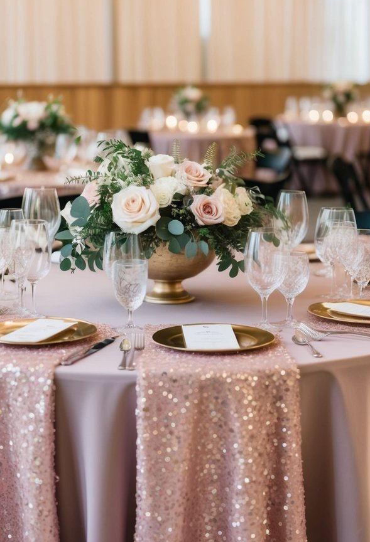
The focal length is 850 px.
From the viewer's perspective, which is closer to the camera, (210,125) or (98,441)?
(98,441)

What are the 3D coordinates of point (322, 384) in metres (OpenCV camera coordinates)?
(0.27, 0.22, 1.67)

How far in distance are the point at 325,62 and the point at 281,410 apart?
42.4ft

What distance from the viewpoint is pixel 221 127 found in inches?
355

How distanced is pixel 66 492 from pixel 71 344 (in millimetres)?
294

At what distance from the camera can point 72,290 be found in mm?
2272

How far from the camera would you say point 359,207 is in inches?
323

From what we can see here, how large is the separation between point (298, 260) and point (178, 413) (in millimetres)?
467

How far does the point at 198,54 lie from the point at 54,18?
7.57ft

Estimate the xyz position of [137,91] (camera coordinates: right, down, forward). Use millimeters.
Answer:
(-629, -2370, 11232)

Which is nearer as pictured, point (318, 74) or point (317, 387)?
point (317, 387)

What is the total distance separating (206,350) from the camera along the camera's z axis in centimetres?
165

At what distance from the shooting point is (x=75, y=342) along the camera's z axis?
1751 millimetres

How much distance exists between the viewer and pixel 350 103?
1027 cm

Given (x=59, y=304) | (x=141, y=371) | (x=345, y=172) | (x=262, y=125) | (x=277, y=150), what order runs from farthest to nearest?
1. (x=262, y=125)
2. (x=277, y=150)
3. (x=345, y=172)
4. (x=59, y=304)
5. (x=141, y=371)

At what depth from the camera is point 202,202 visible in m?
1.95

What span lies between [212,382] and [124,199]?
0.53 metres

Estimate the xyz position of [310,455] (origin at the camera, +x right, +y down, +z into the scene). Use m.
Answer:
(0.25, 0.38, 1.75)

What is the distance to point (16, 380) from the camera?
5.25 ft

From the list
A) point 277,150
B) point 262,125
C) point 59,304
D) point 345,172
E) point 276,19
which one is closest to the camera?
point 59,304

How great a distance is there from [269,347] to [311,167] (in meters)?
8.07

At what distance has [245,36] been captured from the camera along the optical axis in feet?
42.9

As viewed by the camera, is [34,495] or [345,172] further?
[345,172]
